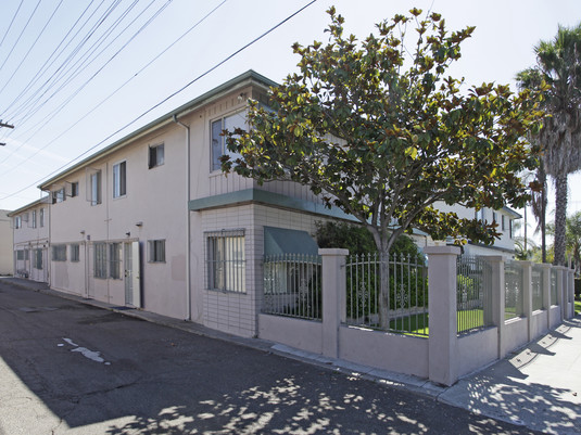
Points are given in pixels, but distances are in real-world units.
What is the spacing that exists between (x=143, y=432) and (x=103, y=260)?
43.7 ft

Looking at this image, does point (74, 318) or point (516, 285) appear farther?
point (74, 318)

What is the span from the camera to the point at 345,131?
767 centimetres

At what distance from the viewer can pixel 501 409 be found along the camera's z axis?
212 inches

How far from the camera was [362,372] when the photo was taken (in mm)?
6743

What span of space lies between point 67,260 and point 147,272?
8662mm

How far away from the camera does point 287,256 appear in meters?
8.71

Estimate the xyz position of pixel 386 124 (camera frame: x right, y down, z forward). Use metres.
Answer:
(1.58, -1.55, 6.83)

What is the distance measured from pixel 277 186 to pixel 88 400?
620cm

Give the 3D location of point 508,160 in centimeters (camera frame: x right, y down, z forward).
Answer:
(390, -103, 746)

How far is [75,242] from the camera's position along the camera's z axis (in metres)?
18.7

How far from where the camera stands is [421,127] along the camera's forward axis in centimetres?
638

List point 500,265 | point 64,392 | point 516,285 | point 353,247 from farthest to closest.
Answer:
point 353,247 → point 516,285 → point 500,265 → point 64,392

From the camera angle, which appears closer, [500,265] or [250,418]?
[250,418]

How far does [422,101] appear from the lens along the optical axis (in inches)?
288

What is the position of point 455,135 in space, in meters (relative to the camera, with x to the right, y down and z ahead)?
(2.76, -1.38, 6.94)

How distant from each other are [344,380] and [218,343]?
348 centimetres

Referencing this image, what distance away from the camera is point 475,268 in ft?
24.8

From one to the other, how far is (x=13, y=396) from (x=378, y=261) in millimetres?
5769

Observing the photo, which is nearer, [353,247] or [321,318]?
[321,318]

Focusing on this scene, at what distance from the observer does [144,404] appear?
523 cm

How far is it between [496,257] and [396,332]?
8.52 ft

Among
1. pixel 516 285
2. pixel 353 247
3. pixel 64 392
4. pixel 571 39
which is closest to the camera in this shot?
pixel 64 392
